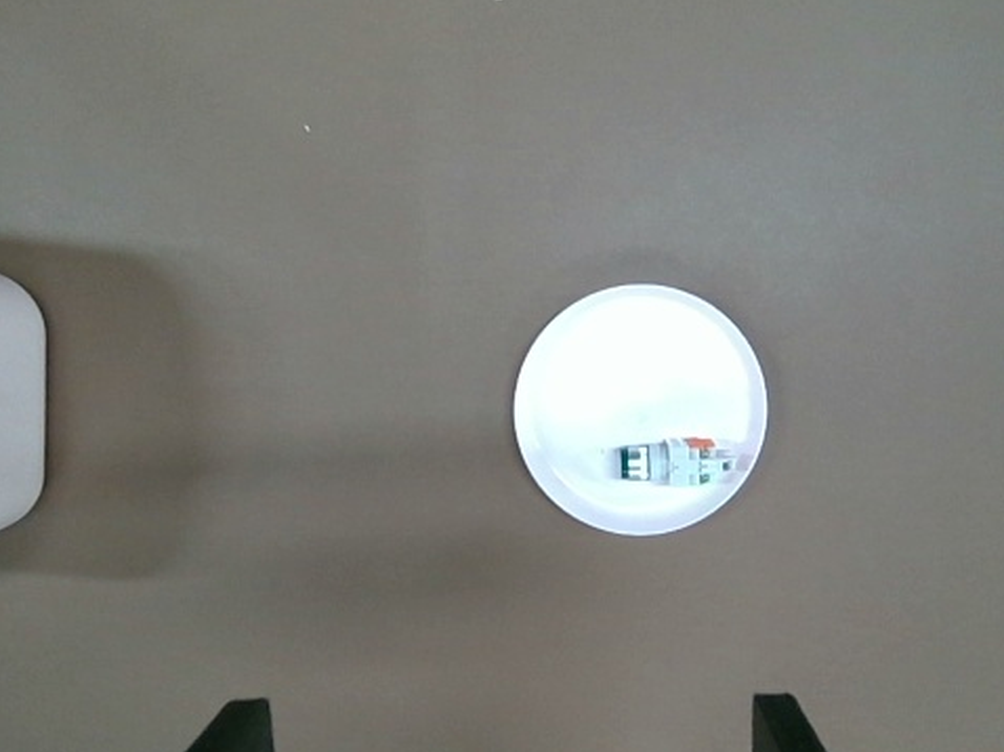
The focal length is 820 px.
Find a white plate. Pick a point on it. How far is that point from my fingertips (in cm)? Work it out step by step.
Where the fingertips would meet: at (514, 710), depth ≈ 16.4 cm
White plate: at (639, 364), depth ≈ 60.2 cm
Forward = object depth - fingertip depth = 60.2 - 16.4 = 43.8 cm
Right of the fingertips ≈ 6.4 cm
Down from the fingertips ≈ -9.7 cm
Straight-line distance = √(forward² + right² + down²) = √(43.8² + 6.4² + (-9.7)²) = 45.3 cm
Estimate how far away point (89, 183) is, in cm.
60.4
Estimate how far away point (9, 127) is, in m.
0.600
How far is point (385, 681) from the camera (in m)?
0.645
